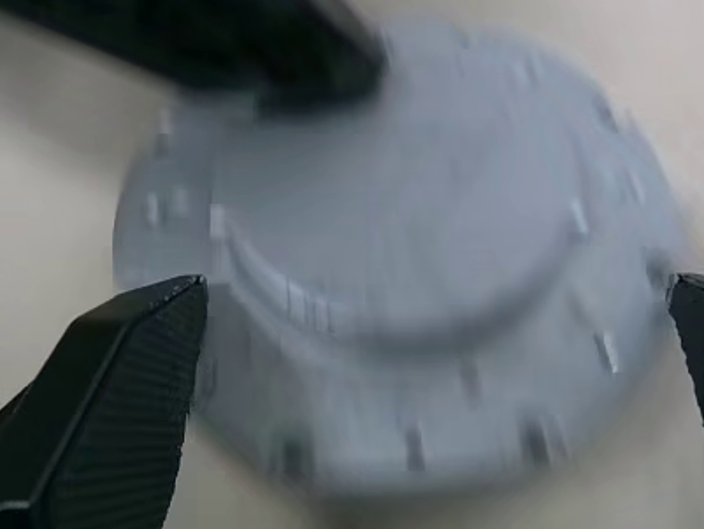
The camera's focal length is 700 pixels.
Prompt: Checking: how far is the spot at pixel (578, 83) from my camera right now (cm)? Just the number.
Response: 13

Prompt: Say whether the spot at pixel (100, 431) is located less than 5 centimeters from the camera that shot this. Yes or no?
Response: No.

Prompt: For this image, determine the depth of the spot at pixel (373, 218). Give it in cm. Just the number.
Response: 11

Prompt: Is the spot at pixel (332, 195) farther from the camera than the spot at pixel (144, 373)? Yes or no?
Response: Yes.

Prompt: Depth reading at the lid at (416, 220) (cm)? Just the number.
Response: 11

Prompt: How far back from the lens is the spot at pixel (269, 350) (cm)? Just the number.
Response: 11

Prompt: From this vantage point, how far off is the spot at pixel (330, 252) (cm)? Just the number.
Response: 11

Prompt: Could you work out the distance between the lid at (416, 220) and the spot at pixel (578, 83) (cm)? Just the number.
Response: 5

